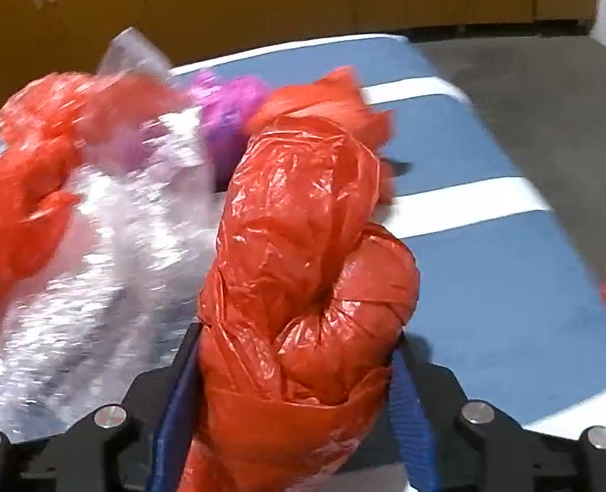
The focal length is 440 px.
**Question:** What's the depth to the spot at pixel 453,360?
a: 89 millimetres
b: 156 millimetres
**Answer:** b

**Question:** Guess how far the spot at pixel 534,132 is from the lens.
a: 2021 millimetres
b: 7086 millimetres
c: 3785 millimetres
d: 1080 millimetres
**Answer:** d

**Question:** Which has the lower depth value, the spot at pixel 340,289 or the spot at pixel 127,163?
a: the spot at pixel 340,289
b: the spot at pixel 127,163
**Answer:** a

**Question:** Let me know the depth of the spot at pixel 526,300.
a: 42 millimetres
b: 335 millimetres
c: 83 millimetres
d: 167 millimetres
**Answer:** d

